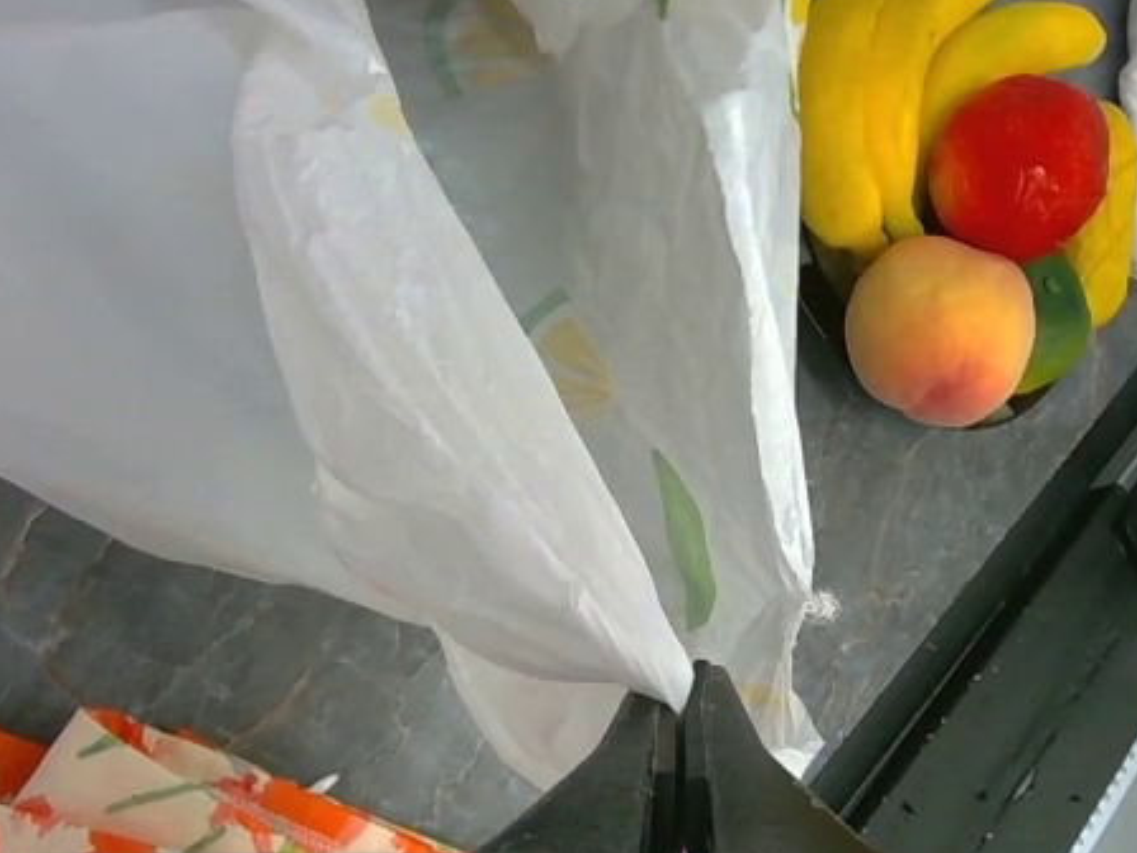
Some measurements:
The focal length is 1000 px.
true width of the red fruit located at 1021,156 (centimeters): 7.4
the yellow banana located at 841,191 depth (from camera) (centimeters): 40.5
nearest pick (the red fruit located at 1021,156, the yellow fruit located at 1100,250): red fruit
